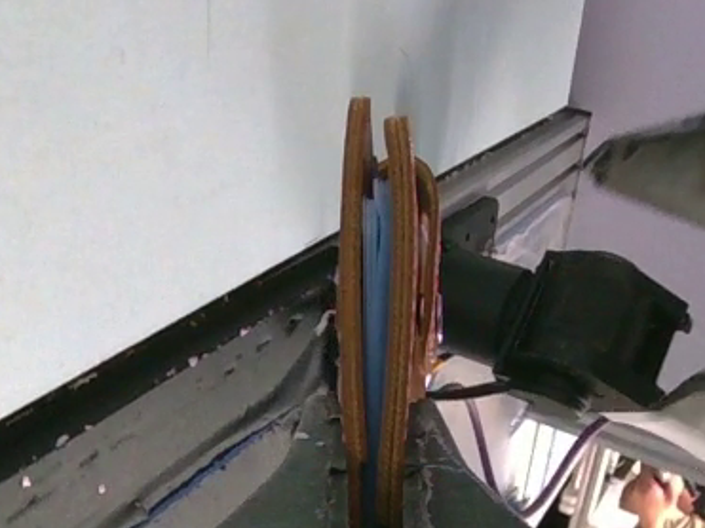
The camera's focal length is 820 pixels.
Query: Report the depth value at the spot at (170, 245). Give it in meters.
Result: The depth is 0.313 meters.
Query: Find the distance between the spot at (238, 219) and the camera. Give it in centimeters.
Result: 34.4 centimeters.
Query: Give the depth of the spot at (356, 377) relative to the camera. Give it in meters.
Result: Its depth is about 0.111 meters.
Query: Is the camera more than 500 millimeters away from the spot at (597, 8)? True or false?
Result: True
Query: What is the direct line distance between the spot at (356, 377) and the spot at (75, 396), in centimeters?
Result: Close to 20.8 centimeters.
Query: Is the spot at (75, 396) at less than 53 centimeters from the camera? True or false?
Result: True
